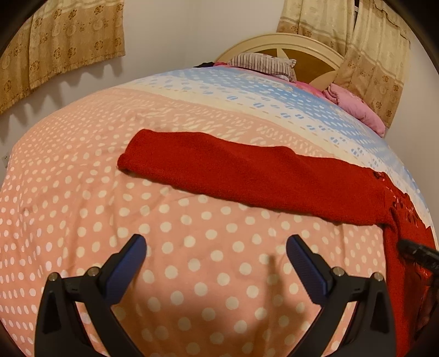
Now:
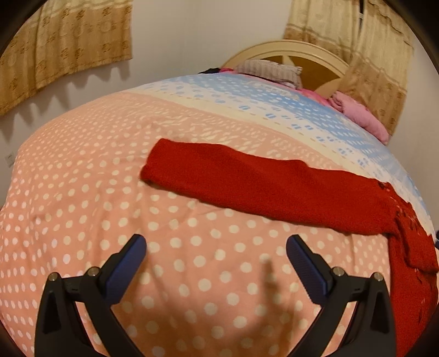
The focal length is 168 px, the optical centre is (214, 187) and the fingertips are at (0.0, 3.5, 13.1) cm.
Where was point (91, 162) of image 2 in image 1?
[76, 155]
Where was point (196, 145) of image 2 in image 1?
[176, 134]
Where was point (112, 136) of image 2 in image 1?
[97, 130]
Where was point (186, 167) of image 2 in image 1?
[163, 155]
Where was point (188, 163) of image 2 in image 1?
[166, 151]
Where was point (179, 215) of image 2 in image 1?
[150, 202]
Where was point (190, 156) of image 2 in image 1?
[169, 145]
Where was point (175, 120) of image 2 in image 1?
[159, 112]
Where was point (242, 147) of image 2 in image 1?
[225, 135]
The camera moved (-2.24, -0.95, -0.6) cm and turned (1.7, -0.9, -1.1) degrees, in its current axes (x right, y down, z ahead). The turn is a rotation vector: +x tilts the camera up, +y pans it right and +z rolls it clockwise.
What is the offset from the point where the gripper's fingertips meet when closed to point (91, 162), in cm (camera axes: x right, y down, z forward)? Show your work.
Match in image 1: (76, 155)
Lens distortion: too large to triangulate
Depth by eye: about 18.8 cm
Right of the camera: about -17.3 cm
Down from the camera: about -3.6 cm
Offset = (right, down, depth) - fingertips = (-17.3, -3.6, 18.8) - (0.0, 3.5, 13.1) = (-17.3, -7.1, 5.7) cm
Would the fingertips close on that exact spot? no
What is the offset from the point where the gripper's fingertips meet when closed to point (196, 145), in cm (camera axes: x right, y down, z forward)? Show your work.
Match in image 1: (176, 134)
Lens distortion: too large to triangulate
Depth by eye: about 22.8 cm
Right of the camera = (x - centre x) * depth / focal length = (196 - 214) * 22.8 / 168 = -2.4 cm
Down from the camera = (y - centre y) * depth / focal length = (145 - 187) * 22.8 / 168 = -5.7 cm
Offset = (right, down, depth) - fingertips = (-2.4, -5.7, 22.8) - (0.0, 3.5, 13.1) = (-2.4, -9.2, 9.7) cm
Would the fingertips close on that exact spot? no
